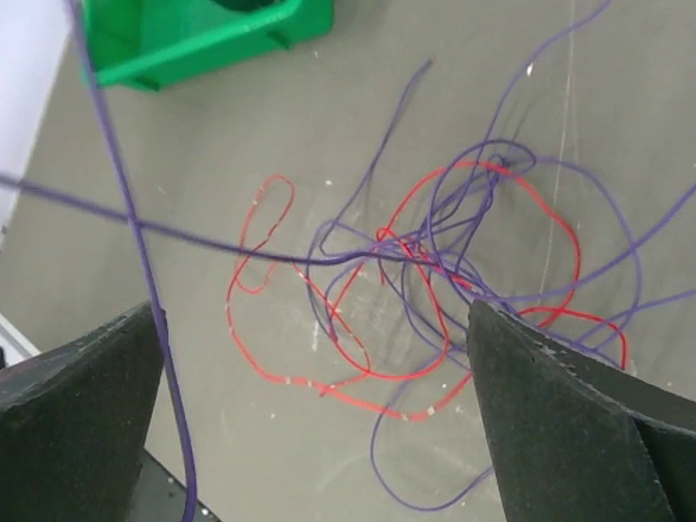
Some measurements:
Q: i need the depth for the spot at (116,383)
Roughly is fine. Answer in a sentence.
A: In this image, the depth of the spot at (116,383) is roughly 11 centimetres.
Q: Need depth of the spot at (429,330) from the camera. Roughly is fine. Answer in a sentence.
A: Along the camera's viewing axis, the spot at (429,330) is 37 centimetres out.
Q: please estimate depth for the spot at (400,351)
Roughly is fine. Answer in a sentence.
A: The range from the camera to the spot at (400,351) is 38 centimetres.
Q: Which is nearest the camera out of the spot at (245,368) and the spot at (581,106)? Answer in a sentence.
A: Out of the spot at (245,368) and the spot at (581,106), closest to the camera is the spot at (581,106).
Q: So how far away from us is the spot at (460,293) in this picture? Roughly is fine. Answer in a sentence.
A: The spot at (460,293) is at a depth of 36 centimetres.
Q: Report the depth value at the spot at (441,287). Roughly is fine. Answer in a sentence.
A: Looking through the camera, the spot at (441,287) is about 37 centimetres away.
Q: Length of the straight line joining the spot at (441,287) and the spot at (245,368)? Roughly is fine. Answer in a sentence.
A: The estimated distance from the spot at (245,368) to the spot at (441,287) is 18 centimetres.
